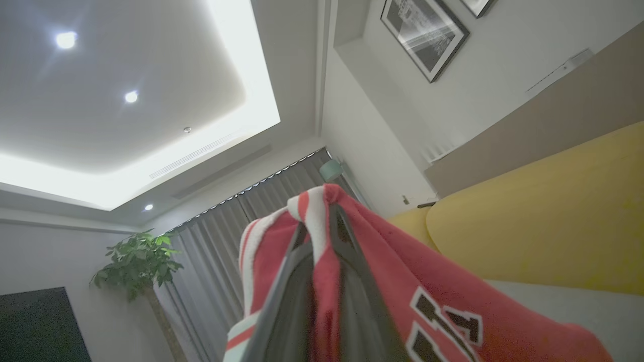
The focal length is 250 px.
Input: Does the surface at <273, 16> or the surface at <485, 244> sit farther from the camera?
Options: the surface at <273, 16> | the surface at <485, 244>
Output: the surface at <273, 16>
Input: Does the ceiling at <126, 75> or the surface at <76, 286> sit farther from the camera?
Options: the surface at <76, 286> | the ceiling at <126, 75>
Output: the surface at <76, 286>
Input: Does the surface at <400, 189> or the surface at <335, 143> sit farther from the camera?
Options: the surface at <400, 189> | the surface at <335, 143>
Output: the surface at <335, 143>
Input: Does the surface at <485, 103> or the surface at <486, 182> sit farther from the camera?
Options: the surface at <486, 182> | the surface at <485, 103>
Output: the surface at <485, 103>
